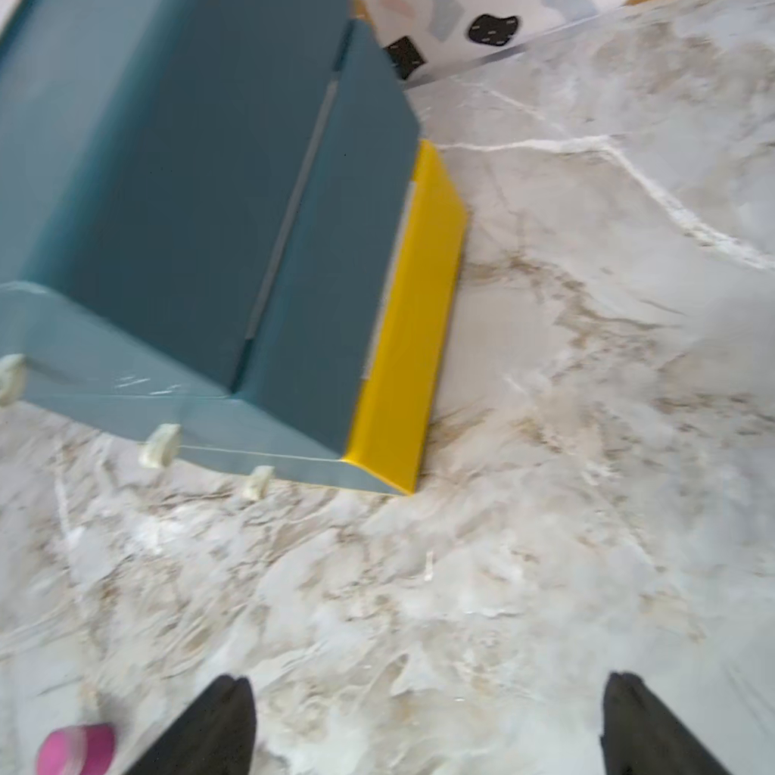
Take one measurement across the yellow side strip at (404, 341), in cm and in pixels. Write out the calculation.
Actual size ≈ 19.7 cm
Edge pixels: (378, 478), (441, 160)
Size in pixels = √((441 - 378)² + (478 - 160)²) = 324 px
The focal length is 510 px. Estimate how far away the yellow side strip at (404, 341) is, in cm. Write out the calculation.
Distance from the camera = focal length × actual size / size in pixels = 510 × 19.7 / 324 = 31.0 cm
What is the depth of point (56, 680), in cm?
40.7
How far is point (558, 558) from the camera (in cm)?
26.8
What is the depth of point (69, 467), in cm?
50.8
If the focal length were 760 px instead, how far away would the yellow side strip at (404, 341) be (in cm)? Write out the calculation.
Distance from the camera = focal length × actual size / size in pixels = 760 × 19.7 / 324 = 46.2 cm
